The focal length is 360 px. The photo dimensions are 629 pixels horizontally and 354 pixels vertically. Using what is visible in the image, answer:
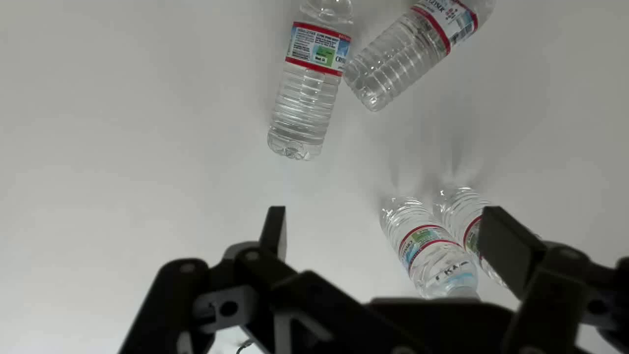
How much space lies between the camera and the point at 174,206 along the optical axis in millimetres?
476

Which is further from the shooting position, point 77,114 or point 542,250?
point 77,114

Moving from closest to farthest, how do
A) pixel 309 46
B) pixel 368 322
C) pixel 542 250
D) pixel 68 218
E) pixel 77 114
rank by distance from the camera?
1. pixel 368 322
2. pixel 542 250
3. pixel 309 46
4. pixel 77 114
5. pixel 68 218

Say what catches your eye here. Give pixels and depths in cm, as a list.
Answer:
- upright bottle [459, 211]: 44.4 cm
- fallen bottles [309, 93]: 37.1 cm

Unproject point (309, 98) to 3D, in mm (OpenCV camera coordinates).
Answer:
(-7, -83, 373)

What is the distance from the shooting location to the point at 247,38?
414mm

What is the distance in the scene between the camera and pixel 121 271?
1.649ft

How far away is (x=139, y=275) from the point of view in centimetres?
50.7

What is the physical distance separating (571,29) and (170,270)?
1.739 feet

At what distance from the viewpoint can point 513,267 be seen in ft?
0.44

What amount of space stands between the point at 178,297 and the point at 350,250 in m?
0.44

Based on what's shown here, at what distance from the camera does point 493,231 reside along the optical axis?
148 mm

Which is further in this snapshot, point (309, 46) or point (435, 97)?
point (435, 97)

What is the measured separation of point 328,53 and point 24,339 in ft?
1.94

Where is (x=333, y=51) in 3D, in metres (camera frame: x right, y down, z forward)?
(0.017, -0.129, 0.366)

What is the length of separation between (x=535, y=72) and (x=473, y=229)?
22.1 cm

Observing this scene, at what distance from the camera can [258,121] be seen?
1.468ft

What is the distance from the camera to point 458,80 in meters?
0.45
